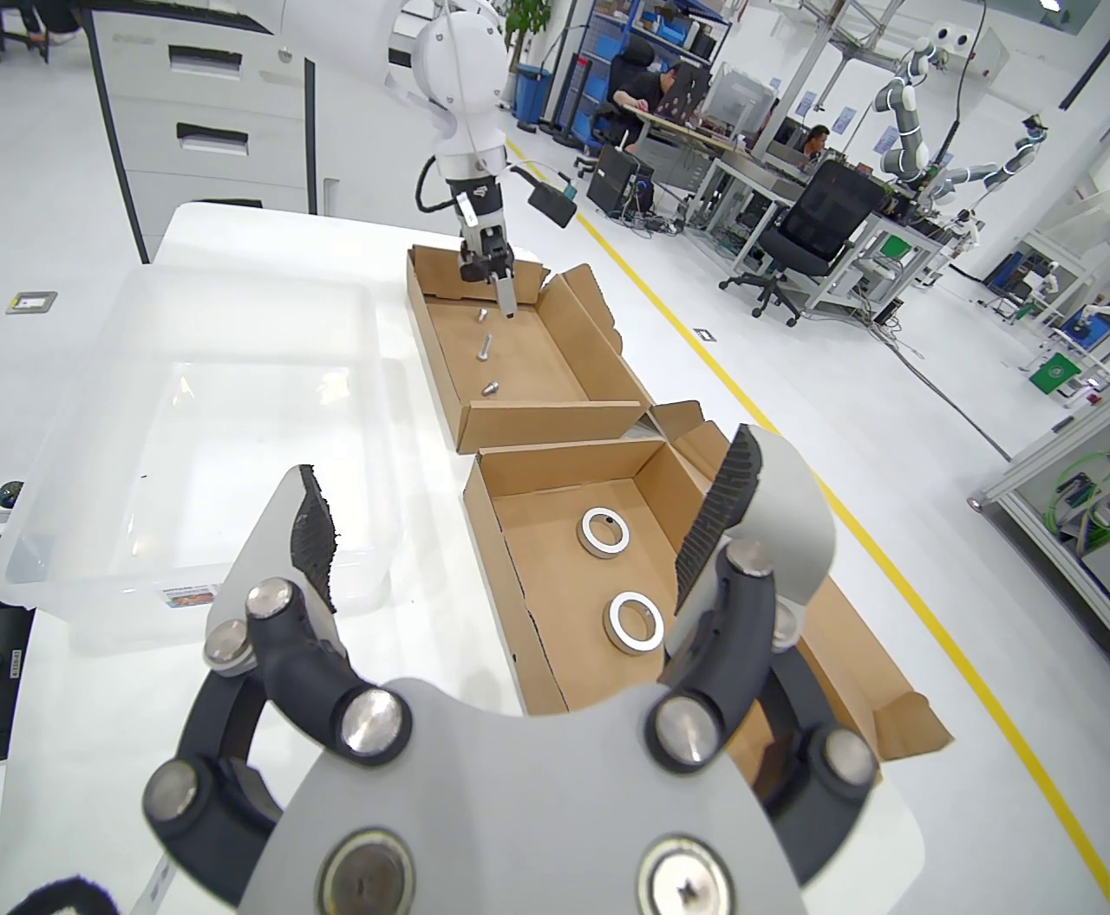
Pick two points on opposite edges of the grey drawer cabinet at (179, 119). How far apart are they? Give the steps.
Physical span ~ 39.2 cm
Opposite edges: (109, 136), (310, 90)
Apparent span = sqrt((310 - 109)**2 + (136 - 90)**2) = 206 px
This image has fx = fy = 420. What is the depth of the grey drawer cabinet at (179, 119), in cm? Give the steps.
Depth = focal length * physical span / apparent span = 420 * 39.2 / 206 = 79.9 cm
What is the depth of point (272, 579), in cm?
7.8
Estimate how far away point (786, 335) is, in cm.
291.7
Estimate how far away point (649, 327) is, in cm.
238.4
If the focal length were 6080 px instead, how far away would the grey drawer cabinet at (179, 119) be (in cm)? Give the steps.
Depth = focal length * physical span / apparent span = 6080 * 39.2 / 206 = 1157.0 cm
